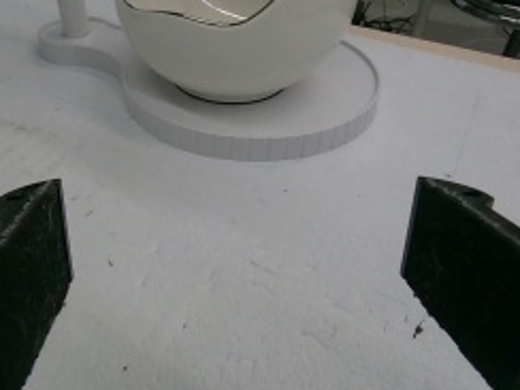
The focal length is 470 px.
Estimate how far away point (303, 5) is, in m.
0.21
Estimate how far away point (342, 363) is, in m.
0.17
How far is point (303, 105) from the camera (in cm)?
27.4
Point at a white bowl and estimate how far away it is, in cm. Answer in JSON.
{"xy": [233, 35], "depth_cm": 21.9}
